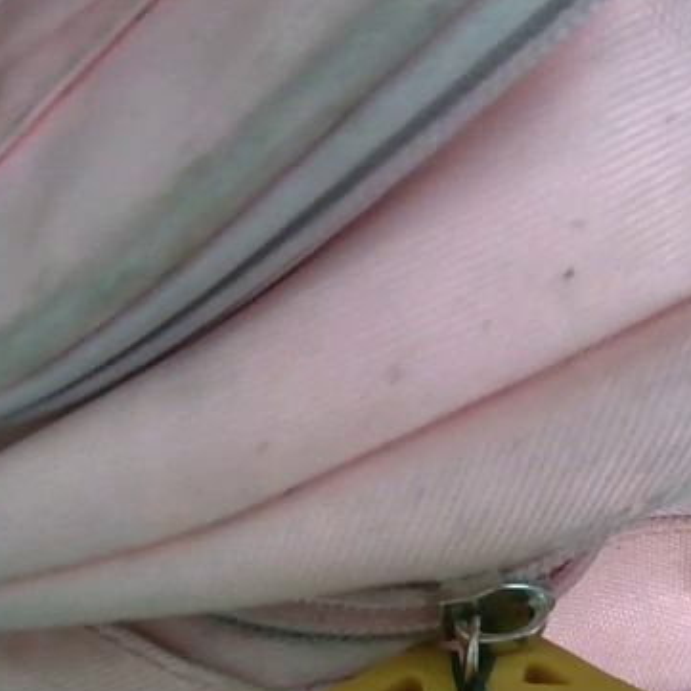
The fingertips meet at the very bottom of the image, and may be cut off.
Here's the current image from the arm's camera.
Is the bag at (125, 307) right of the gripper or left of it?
Pretty sure it's left.

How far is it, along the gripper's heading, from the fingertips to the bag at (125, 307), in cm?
1.0 cm more.

